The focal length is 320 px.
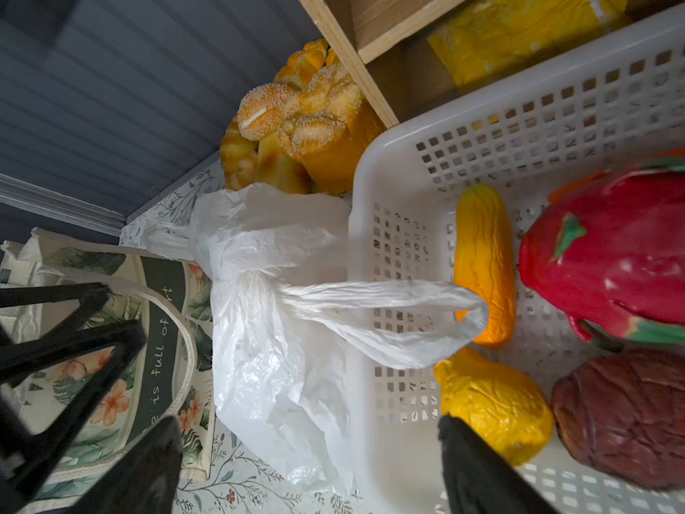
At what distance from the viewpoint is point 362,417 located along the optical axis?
0.221 meters

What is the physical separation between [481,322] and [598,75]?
163 mm

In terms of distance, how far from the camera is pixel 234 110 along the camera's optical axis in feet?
1.866

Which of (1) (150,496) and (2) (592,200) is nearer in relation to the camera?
(1) (150,496)

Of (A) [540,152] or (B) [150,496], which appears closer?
(B) [150,496]

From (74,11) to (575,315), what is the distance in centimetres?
62.8

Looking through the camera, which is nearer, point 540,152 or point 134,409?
point 540,152

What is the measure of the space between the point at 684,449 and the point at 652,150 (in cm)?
17.8

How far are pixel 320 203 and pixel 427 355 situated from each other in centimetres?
17.2

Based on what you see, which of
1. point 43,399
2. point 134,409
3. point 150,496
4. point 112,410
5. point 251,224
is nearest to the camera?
point 150,496

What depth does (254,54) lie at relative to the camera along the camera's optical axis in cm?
47.7

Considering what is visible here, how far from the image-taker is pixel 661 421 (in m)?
0.174

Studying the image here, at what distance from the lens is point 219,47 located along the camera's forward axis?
458mm

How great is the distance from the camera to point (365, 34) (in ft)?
0.677

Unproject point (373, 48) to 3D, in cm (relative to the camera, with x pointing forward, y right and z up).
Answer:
(20.5, 1.9, 12.6)

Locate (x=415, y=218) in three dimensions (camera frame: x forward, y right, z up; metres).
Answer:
(0.307, 0.067, 0.034)

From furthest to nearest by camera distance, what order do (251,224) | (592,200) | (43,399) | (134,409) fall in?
(134,409) → (43,399) → (251,224) → (592,200)

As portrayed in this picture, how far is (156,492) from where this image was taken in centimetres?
7.6

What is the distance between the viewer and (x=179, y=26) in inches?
16.59

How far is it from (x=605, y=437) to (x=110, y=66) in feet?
2.232

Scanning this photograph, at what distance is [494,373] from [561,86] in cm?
17.7

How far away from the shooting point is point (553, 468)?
22.4cm

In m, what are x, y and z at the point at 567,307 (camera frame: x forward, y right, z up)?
(0.212, 0.139, -0.029)
